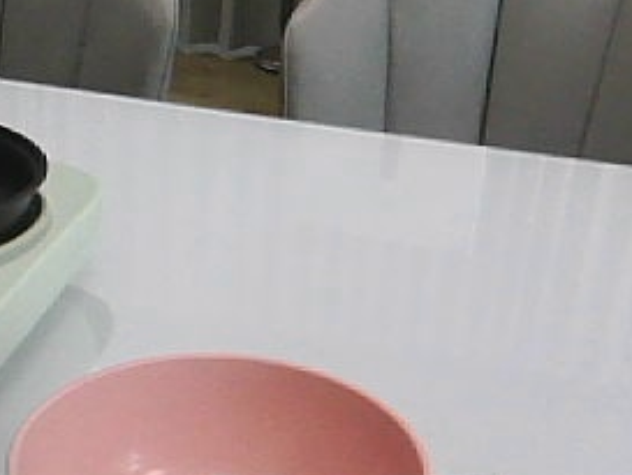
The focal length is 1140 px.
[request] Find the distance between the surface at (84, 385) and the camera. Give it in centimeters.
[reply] 39
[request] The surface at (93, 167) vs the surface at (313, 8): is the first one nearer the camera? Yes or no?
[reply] Yes
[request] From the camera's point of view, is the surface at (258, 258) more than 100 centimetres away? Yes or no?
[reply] No
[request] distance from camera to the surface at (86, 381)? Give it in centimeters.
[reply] 39
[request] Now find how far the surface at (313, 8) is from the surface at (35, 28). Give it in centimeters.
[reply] 36
